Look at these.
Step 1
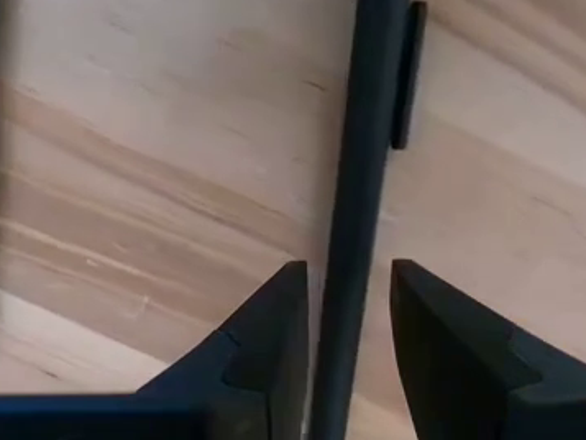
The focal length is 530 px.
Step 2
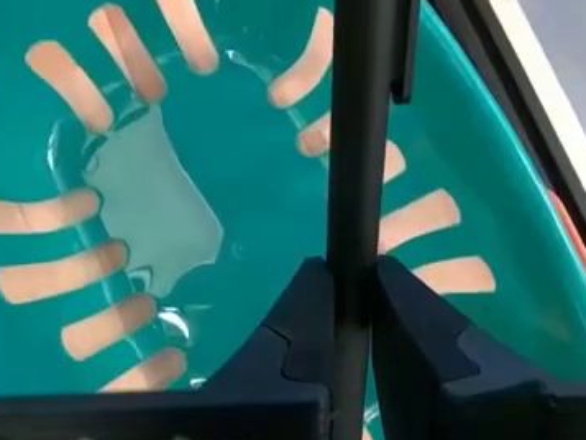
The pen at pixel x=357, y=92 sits 9 cm from the camera.
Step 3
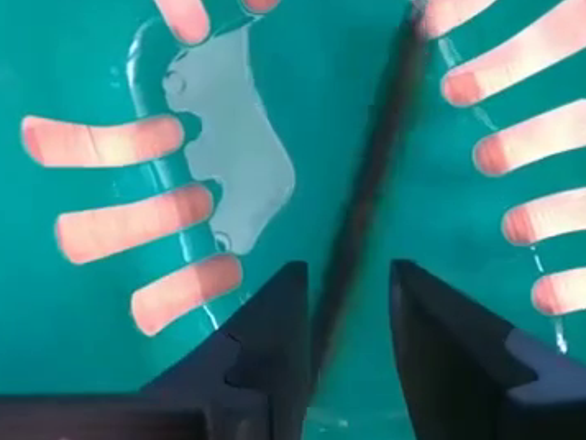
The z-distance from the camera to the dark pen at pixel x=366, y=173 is 19 cm.
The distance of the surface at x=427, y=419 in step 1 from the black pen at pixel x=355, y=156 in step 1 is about 5 cm.
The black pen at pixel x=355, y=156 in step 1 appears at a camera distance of 11 cm.
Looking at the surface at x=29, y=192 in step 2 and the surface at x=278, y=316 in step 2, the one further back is the surface at x=29, y=192 in step 2.
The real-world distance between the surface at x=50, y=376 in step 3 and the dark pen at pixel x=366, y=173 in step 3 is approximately 12 cm.
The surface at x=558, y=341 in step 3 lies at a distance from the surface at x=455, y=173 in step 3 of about 7 cm.
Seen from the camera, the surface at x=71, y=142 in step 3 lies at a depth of 15 cm.
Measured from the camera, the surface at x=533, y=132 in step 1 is 11 cm away.
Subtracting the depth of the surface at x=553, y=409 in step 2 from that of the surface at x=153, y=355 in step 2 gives 20 cm.
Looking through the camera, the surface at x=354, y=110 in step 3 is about 18 cm away.
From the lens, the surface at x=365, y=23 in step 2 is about 8 cm away.
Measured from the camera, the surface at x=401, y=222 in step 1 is 12 cm away.
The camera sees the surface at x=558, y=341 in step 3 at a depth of 18 cm.
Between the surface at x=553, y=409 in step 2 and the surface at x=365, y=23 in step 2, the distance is 6 cm.
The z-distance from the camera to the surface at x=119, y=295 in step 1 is 14 cm.
